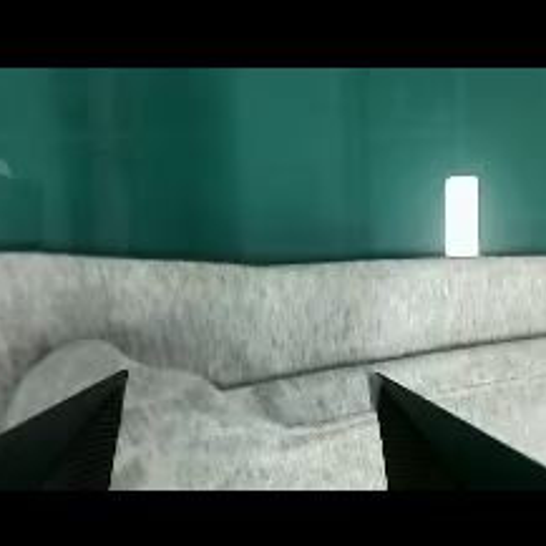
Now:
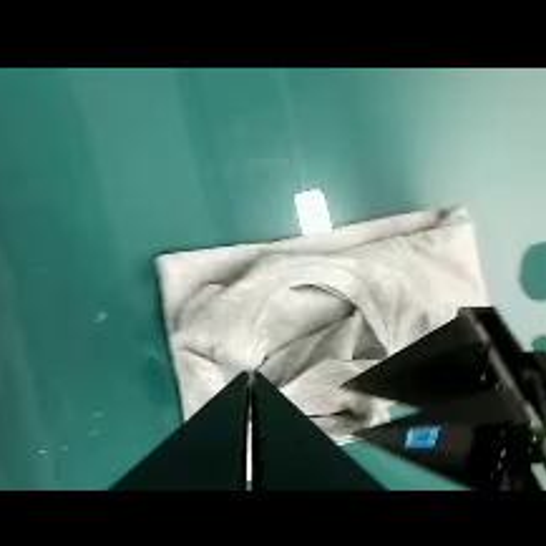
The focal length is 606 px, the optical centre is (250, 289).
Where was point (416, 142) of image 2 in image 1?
out of view
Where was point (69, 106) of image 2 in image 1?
out of view
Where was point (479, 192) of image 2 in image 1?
out of view
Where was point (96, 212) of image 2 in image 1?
[3, 161]
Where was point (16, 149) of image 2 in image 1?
out of view
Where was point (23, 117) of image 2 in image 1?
out of view
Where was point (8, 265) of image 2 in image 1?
out of view
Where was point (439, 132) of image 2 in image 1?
out of view
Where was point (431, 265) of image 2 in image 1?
out of view
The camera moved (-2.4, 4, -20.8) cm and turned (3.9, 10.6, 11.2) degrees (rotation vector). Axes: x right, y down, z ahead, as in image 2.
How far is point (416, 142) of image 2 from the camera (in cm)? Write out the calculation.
Same point in image 1: out of view, so can't triangulate
Depth by eye ≈ 54.2 cm
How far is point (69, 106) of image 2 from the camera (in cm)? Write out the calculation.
Same point in image 1: out of view, so can't triangulate
Depth by eye ≈ 38.5 cm
